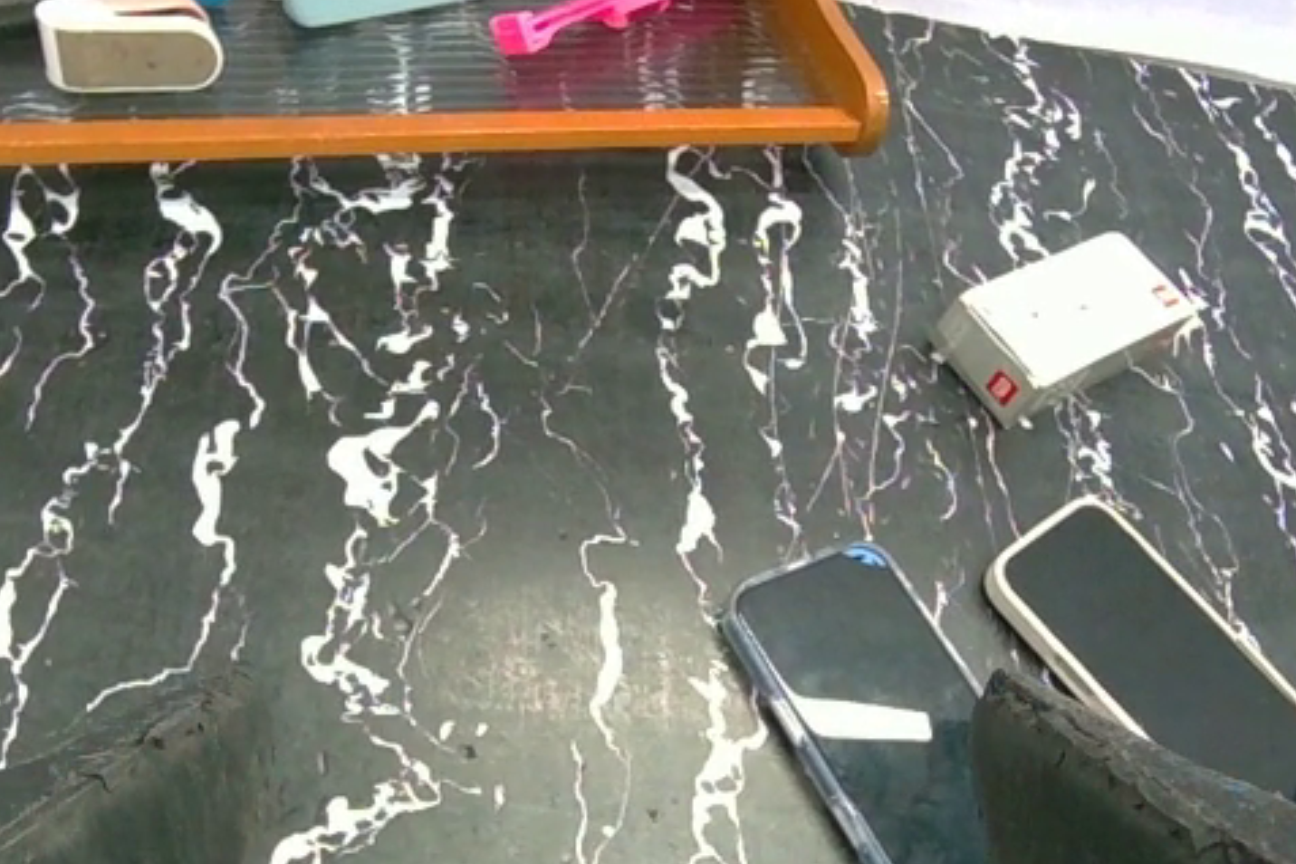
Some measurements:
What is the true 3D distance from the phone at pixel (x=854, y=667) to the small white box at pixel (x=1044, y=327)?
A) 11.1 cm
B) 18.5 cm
B

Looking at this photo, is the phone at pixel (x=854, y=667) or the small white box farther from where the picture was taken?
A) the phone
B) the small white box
B

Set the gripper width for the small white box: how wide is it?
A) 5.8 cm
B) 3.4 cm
A

